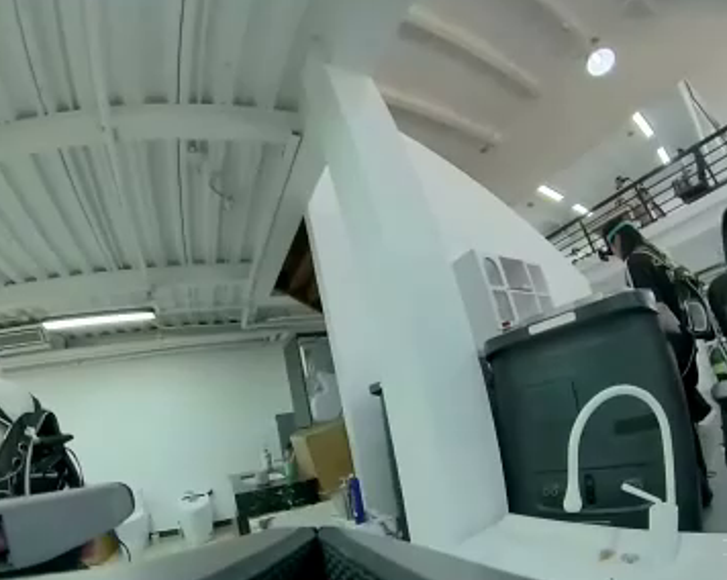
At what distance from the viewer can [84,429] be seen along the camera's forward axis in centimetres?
273.3

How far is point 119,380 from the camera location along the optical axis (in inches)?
126.82

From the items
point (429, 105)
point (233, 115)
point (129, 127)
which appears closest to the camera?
point (129, 127)

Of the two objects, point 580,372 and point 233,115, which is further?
point 233,115

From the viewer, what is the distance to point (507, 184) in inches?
233.19

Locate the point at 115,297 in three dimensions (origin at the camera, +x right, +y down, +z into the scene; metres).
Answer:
(-2.715, -0.071, 2.817)

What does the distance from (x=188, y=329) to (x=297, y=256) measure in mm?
2070

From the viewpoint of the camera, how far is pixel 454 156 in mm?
5780

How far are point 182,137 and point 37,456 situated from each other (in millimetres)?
1590

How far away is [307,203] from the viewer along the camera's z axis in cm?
216.7

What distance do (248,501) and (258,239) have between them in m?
2.010

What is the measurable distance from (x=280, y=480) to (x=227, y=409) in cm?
251.8

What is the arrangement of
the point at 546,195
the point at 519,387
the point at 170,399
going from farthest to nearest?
the point at 546,195, the point at 170,399, the point at 519,387

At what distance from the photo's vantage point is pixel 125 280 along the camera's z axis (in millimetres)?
2521

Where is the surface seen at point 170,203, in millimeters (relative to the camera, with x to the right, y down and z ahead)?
(-1386, -712, 2067)

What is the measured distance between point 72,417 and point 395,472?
13.953ft

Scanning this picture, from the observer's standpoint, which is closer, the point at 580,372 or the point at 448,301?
the point at 580,372

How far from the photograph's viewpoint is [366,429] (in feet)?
5.267

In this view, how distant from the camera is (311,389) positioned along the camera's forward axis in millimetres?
2495

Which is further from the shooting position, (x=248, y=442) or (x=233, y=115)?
(x=248, y=442)

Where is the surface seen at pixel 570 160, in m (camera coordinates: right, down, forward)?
(3.458, -2.316, 4.867)

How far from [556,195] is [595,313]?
5.988m

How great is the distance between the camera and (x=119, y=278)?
249.5cm
